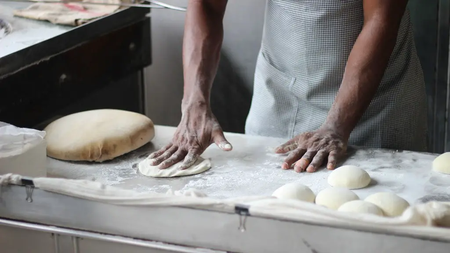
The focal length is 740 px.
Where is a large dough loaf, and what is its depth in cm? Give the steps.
Pixel: (97, 135)
Edge pixels: (47, 141), (154, 128)
Apparent size = sqrt((154 - 47)^2 + (141 - 128)^2) = 108 px
Real size ≈ 29.5 cm
Distance from the camera = focal length * real size / apparent size = 740 * 29.5 / 108 = 202.1 cm
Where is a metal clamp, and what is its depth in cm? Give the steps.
Pixel: (242, 215)
Edge pixels: (241, 204), (242, 232)
Apparent size = sqrt((242 - 241)^2 + (232 - 204)^2) = 28 px
Real size ≈ 5.4 cm
Distance from the camera = focal length * real size / apparent size = 740 * 5.4 / 28 = 142.7 cm
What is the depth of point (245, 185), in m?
1.80
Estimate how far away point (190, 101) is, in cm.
207.9
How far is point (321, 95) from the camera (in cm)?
214.8
